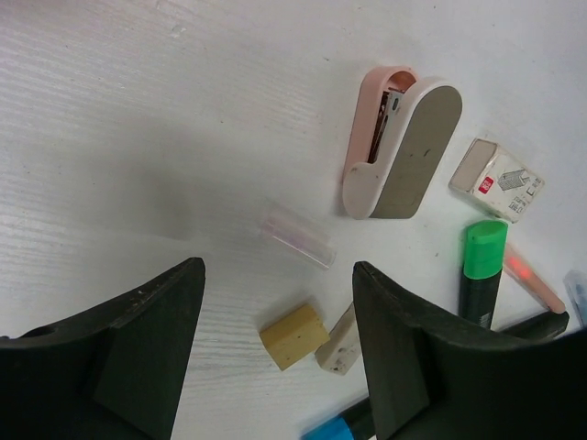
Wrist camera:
Prompt: how wide would u say the small translucent plastic tube near (286, 226) is
A rough figure will do.
Response: ~16 mm

Prompt: Can you tell me whether the green highlighter or the small translucent plastic tube near (286, 226) is closer to the camera?
Response: The small translucent plastic tube

